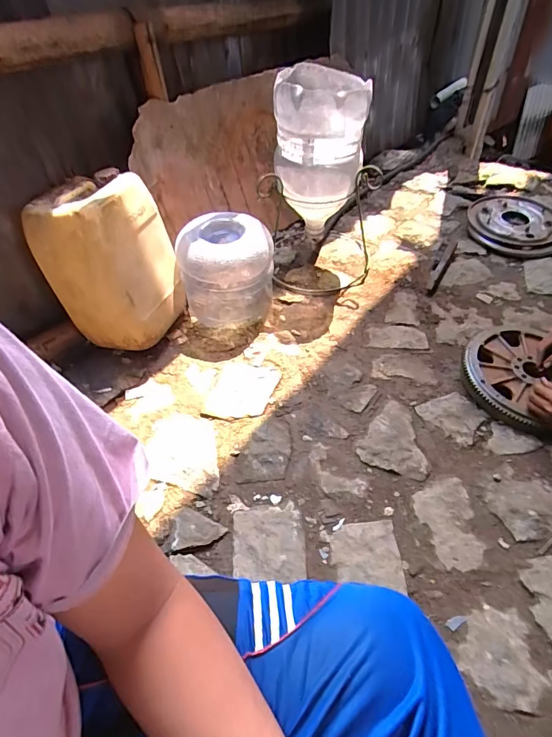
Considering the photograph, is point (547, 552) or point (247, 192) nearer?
point (547, 552)

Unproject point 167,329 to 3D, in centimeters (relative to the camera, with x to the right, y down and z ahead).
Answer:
(-29.7, -10.6, 116.9)

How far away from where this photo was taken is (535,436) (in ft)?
3.135

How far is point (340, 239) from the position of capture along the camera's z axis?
150.0cm

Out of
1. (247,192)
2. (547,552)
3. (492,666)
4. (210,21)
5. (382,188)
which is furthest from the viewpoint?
(382,188)

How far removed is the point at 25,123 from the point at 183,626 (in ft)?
3.346

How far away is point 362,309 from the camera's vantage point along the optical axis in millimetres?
1266

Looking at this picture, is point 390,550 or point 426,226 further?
point 426,226

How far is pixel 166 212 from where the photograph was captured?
123.2 cm

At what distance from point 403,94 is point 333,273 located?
40.54 inches

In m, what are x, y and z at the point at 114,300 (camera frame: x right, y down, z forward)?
(-0.384, -0.163, 1.021)

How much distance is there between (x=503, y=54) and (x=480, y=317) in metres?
1.270

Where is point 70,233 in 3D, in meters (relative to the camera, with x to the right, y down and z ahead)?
(-0.434, -0.286, 0.908)

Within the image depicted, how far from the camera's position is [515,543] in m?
0.822

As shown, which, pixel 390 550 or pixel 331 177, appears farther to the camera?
pixel 331 177

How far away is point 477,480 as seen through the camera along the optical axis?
91.0cm

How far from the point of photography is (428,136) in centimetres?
199.4

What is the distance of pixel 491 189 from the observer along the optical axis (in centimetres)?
165.4

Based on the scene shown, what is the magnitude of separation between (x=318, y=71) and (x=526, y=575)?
1217mm

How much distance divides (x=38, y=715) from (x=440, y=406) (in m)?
0.946

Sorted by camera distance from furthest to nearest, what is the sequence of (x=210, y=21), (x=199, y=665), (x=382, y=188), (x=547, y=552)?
(x=382, y=188) → (x=210, y=21) → (x=547, y=552) → (x=199, y=665)

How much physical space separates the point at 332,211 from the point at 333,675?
1111mm

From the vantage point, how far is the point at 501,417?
0.990 metres
